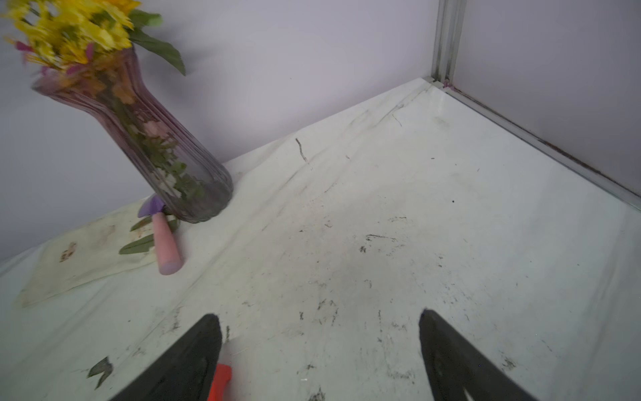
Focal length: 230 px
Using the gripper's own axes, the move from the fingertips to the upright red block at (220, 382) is 0.09 metres to the left, 0.15 metres down and 0.05 metres forward.
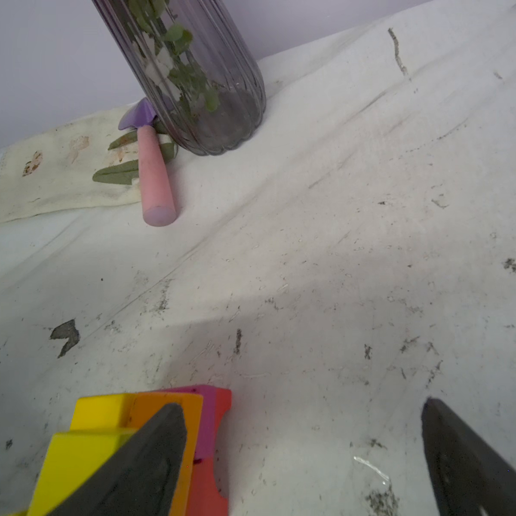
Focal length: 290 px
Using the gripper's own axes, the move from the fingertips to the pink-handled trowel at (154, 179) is 0.12 metres to the left, 0.02 metres up and 0.19 metres forward.
